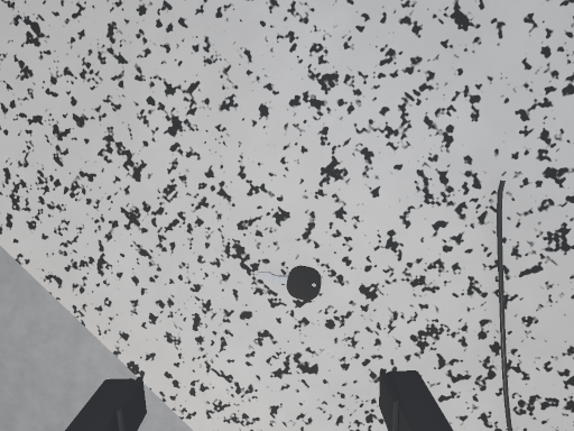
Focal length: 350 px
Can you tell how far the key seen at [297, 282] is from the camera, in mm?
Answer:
Approximately 280 millimeters.
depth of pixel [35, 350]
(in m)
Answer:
Estimated at 1.156 meters.
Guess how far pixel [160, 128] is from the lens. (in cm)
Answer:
The camera is 28.2 centimeters from pixel [160, 128].
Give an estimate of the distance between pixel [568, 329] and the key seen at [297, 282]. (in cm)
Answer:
Roughly 20.7 centimeters in a straight line.
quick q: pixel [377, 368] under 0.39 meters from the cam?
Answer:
yes
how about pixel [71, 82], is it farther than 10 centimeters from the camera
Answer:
yes
